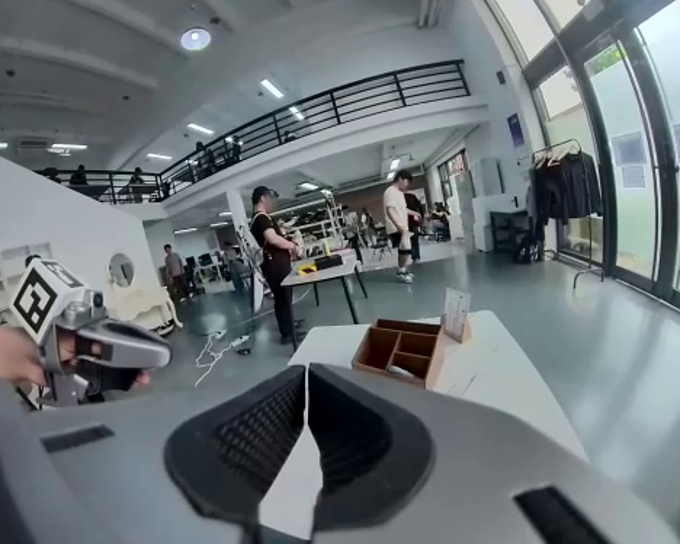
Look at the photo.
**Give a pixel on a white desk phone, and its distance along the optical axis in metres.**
There isn't a white desk phone in this view.

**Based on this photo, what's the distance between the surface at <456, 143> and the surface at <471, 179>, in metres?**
They're about 1.65 metres apart.

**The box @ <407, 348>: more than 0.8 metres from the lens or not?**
No.

